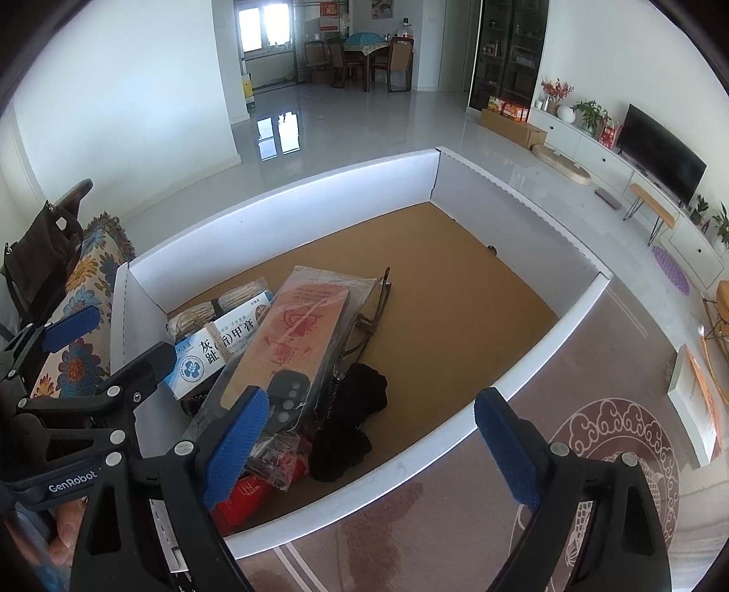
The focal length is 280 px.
Input: what depth is the spot at 452,291 at
[A] 51.3 centimeters
[B] 32.8 centimeters
Output: B
Input: Quick check: how far is the spot at 460,114 from the spot at 357,549?
[A] 181.6 centimeters
[B] 91.5 centimeters
[C] 360.4 centimeters
Output: C
Input: the depth at the spot at 357,549?
[A] 45.0 centimeters
[B] 17.6 centimeters
[C] 28.2 centimeters
Output: B
Input: Of the two, the spot at 356,246 and the spot at 460,114, which is closest to the camera?
[A] the spot at 356,246
[B] the spot at 460,114
Output: A
Input: Report the point-to-point distance between the spot at 356,246 and the spot at 269,242.
[A] 16.5 centimeters
[B] 33.8 centimeters
[C] 11.5 centimeters
[D] 23.6 centimeters
Output: C
Input: If I'm looking through this camera, how far away is the spot at 272,111?
[A] 261.6 centimeters
[B] 462.7 centimeters
Output: A
Input: How far into the scene is the spot at 269,242, counting from the camera?
[A] 33.4 centimeters
[B] 19.2 centimeters
[C] 58.1 centimeters
Output: A
